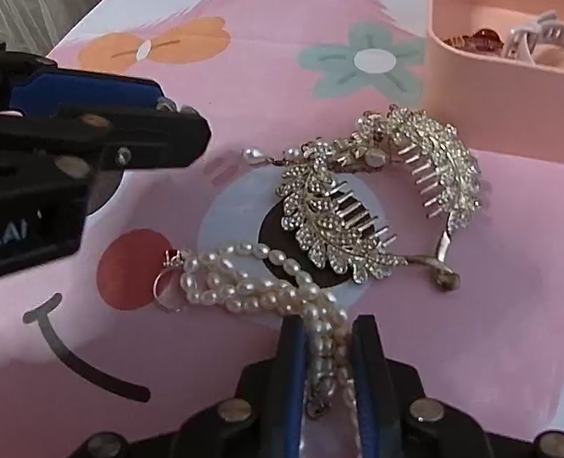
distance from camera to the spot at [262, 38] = 22.3 centimetres
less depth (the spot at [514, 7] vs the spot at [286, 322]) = the spot at [286, 322]
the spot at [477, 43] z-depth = 18.2 centimetres
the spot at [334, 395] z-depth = 12.1 centimetres
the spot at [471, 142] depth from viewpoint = 15.9 centimetres
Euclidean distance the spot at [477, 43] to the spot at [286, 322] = 16.6 centimetres
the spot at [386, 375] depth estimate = 8.9 centimetres
